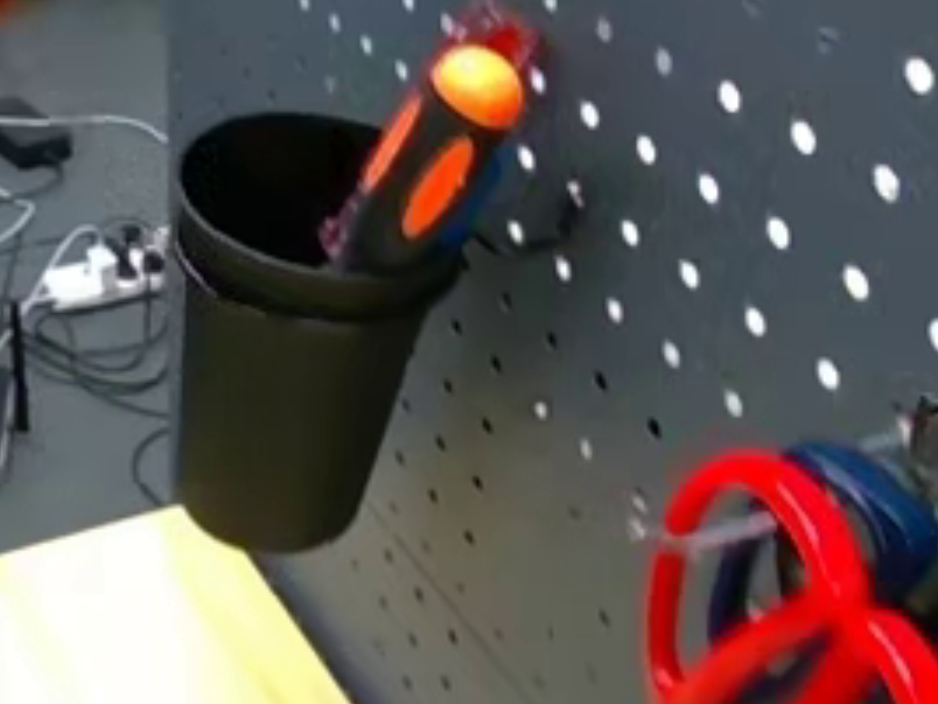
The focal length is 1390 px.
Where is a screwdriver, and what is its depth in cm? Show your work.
Location: (425, 173)
Endpoints: (375, 272), (490, 51)
Size in pixels = sqrt((490 - 375)^2 + (272 - 51)^2) = 249 px
Actual size: about 6.2 cm
Distance = focal length * actual size / size in pixels = 1390 * 6.2 / 249 = 34.6 cm
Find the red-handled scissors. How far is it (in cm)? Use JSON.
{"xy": [869, 646], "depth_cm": 23.1}
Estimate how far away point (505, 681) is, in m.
0.472
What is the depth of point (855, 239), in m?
0.280
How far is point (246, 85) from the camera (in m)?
0.568
